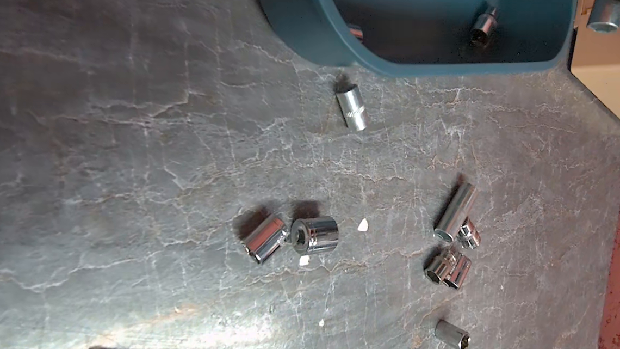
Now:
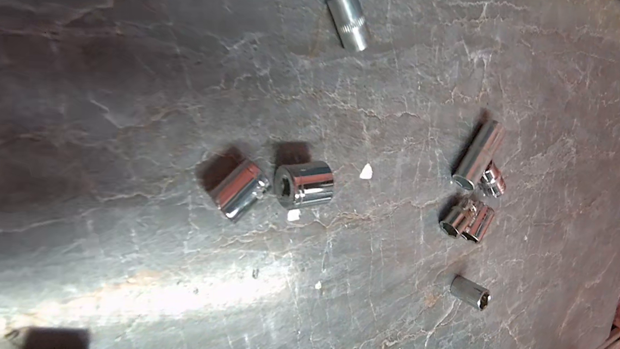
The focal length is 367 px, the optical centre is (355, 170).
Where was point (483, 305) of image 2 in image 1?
[464, 347]
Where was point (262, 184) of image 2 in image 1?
[284, 233]
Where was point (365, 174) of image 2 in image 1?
[362, 227]
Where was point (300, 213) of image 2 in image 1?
[309, 259]
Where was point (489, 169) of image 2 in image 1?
[466, 224]
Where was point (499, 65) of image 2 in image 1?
[471, 137]
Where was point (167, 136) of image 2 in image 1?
[214, 196]
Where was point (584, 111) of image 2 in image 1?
[548, 175]
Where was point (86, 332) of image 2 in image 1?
out of view
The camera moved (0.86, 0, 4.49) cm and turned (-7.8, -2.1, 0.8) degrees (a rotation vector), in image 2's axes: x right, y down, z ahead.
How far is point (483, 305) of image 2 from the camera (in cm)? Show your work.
In image 1: (464, 347)
Lens distortion: small, but non-square pixels can throw off triangulation
Depth by eye ≈ 27.3 cm
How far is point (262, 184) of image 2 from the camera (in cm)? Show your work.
In image 1: (284, 233)
Lens distortion: small
Without the rotation = (284, 233) rotated by (7.8, 2.1, -0.8) degrees = (299, 183)
Parallax in x = 299 - 262 = 37 px
Pixels from centre = 299 - 355 = -56 px
Depth = (focal length * move right - pixels from centre * move ahead) / parallax = (367 * 0.86 - (-56) * 4.49) / 37 = (315.62 - (-251.44)) / 37 = 567.06 / 37 = 15.3 cm
